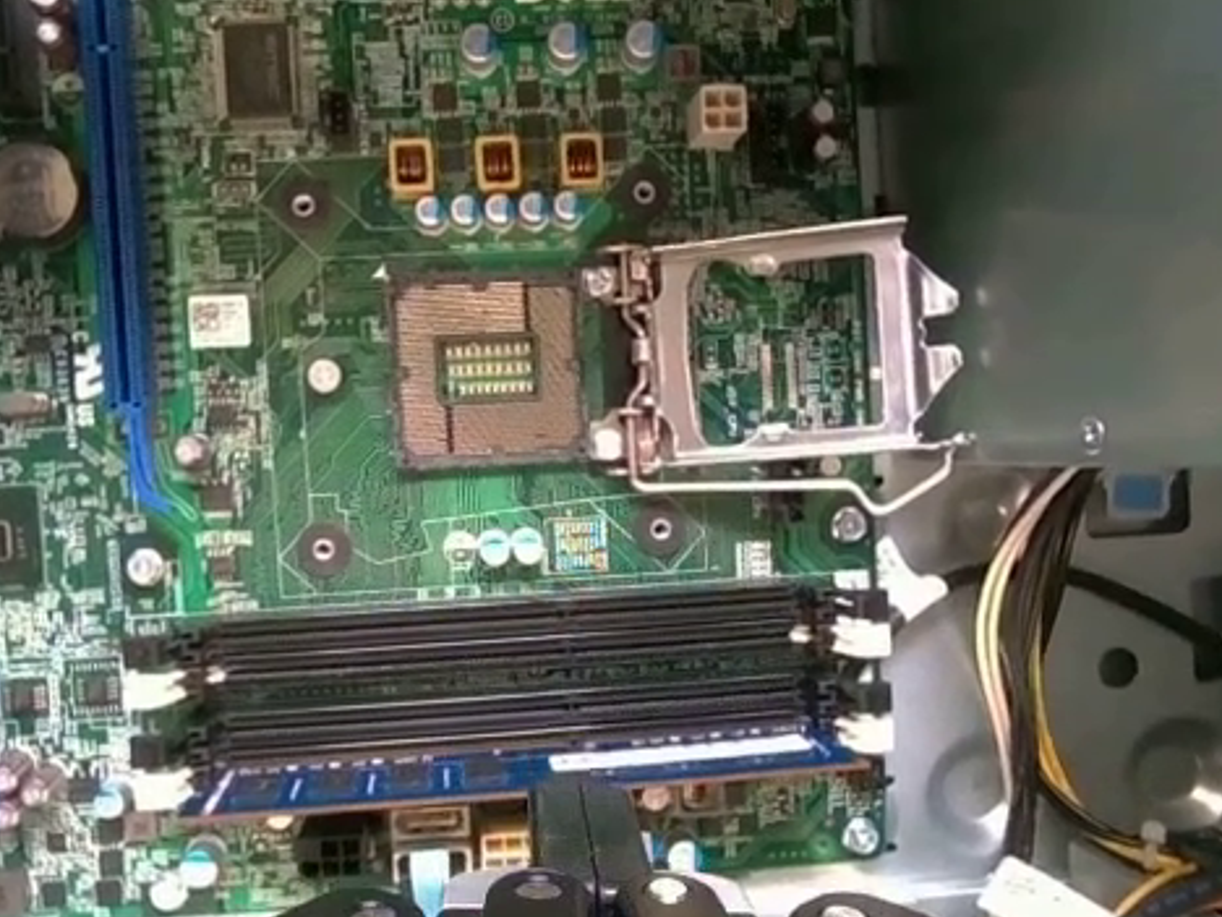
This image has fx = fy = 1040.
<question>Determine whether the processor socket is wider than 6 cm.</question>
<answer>No</answer>
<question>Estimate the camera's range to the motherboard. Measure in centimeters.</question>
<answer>About 22.8 cm</answer>
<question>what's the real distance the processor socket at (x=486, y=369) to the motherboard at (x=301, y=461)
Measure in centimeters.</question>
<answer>About 4.6 cm</answer>
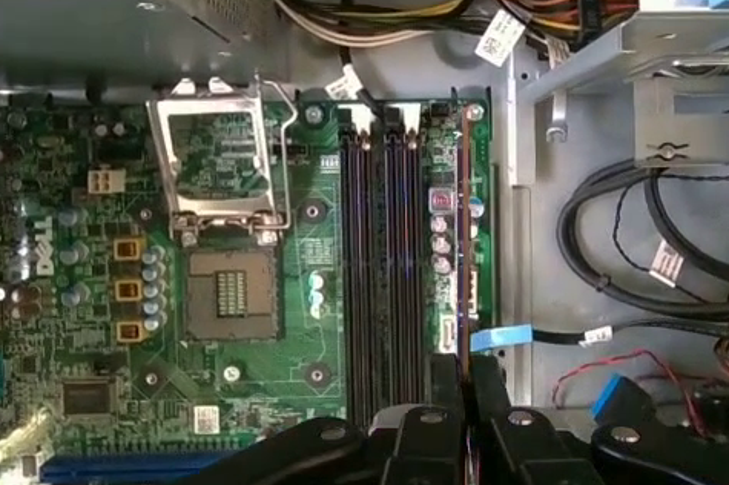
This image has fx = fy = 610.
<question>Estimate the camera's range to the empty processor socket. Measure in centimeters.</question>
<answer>About 27.4 cm</answer>
